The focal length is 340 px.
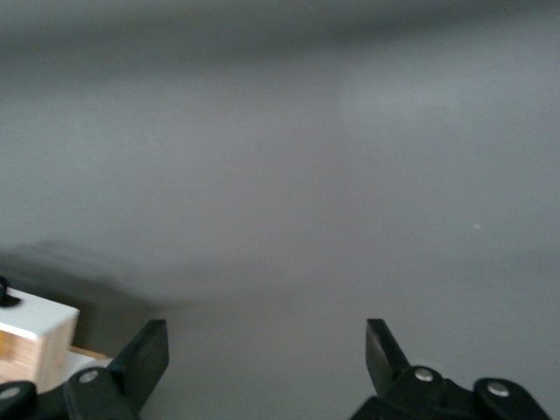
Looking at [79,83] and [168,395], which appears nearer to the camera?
[79,83]

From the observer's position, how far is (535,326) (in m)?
0.577

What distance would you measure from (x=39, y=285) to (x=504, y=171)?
832mm

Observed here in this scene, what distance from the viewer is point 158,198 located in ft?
1.893

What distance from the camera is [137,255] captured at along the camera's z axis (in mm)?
598

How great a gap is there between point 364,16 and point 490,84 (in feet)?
0.721

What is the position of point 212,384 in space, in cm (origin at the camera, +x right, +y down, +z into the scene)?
(-13.2, 32.6, 63.3)

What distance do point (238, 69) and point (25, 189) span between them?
42.8 cm

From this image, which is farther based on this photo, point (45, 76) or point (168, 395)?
point (168, 395)

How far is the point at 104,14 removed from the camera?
530 mm

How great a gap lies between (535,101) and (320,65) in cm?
33.5

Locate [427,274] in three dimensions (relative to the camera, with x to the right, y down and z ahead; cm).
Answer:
(24.6, 10.7, 57.2)

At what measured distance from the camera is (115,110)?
0.556 m

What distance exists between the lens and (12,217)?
1.970 ft

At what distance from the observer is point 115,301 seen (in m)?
0.615

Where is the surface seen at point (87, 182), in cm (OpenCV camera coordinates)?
(-33.5, -5.0, 58.0)

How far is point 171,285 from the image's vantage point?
60.3 centimetres

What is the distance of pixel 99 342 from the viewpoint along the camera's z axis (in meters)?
0.632

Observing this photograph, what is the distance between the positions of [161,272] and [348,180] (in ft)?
1.191

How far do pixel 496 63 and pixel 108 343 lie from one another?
816 mm

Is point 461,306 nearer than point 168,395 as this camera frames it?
Yes
